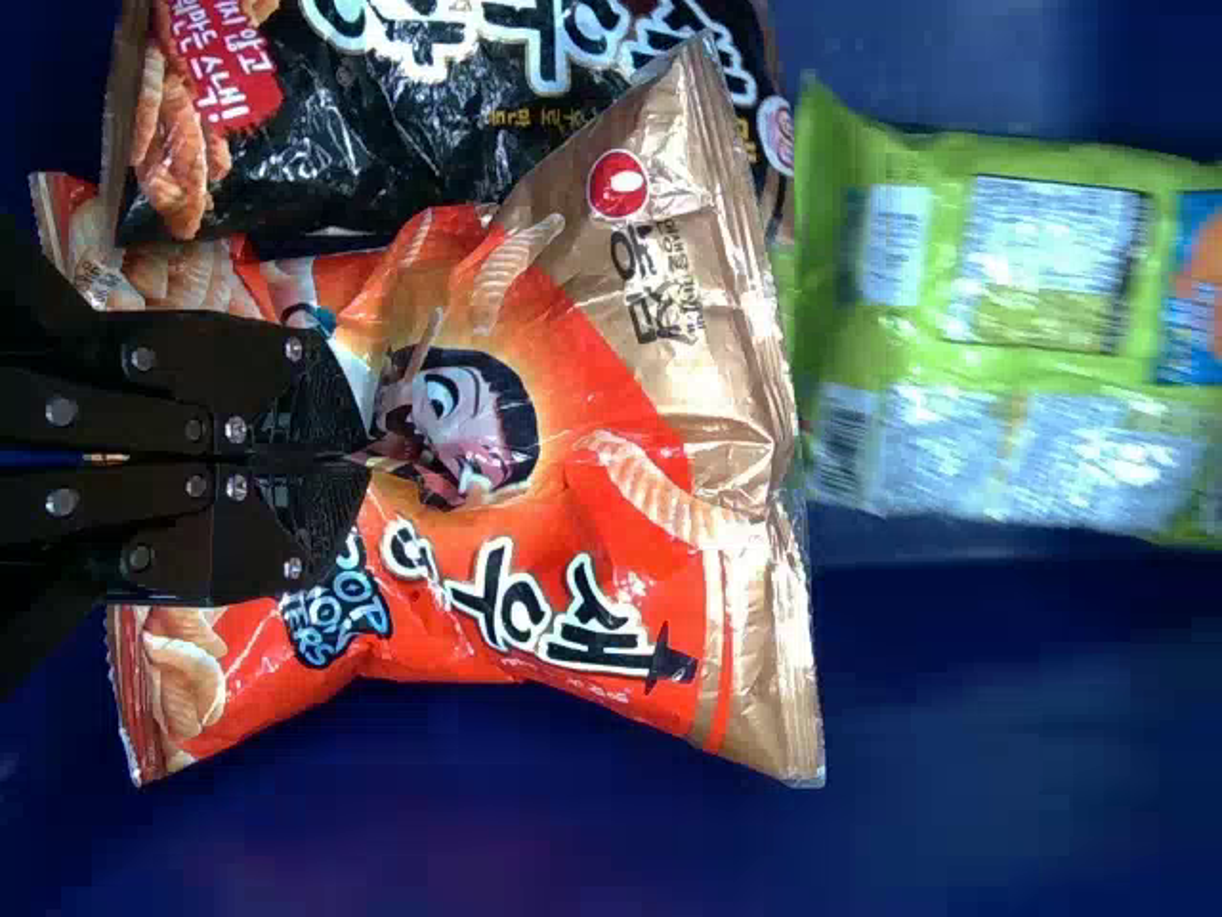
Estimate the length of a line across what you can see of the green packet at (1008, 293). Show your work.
Physical size ≈ 14.0 cm
Opposite edges: (987, 519), (1023, 140)
Size in the image = √((1023 − 987)² + (519 − 140)²) = 381 px
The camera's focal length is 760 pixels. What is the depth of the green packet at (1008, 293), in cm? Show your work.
Distance = focal length × physical size ÷ size in the image = 760 × 14.0 ÷ 381 = 27.9 cm
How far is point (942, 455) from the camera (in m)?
0.283
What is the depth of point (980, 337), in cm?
26.7
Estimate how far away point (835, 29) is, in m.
0.301
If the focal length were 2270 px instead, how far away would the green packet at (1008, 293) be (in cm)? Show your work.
Distance = focal length × physical size ÷ size in the image = 2270 × 14.0 ÷ 381 = 83.4 cm
